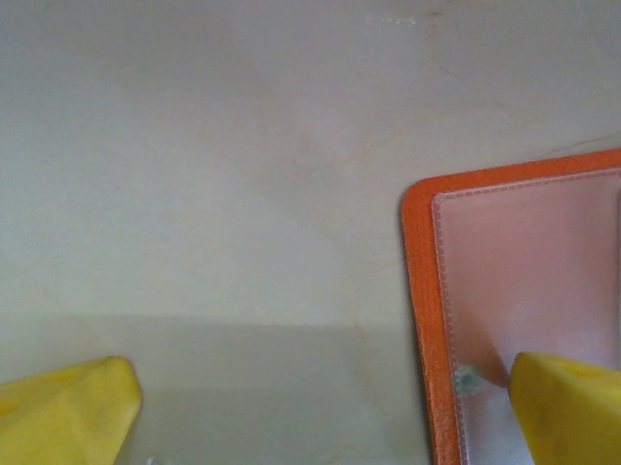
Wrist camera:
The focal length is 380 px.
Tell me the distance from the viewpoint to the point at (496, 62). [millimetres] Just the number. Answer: 93
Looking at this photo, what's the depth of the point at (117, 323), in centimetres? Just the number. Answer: 9.0
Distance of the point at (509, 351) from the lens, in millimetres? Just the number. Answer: 98
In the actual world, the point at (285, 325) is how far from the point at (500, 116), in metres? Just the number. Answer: 0.074
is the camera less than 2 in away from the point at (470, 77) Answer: No.
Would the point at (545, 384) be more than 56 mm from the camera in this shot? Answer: Yes.
